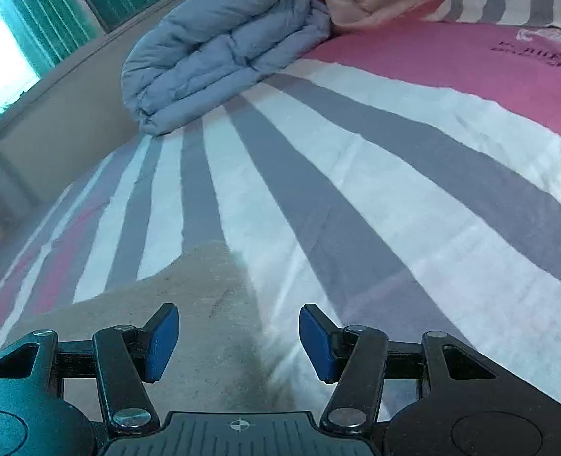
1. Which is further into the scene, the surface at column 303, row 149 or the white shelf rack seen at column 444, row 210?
I can't spot any white shelf rack.
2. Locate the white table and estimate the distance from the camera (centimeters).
This photo doesn't show any white table.
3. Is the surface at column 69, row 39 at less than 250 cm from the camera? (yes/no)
Yes.
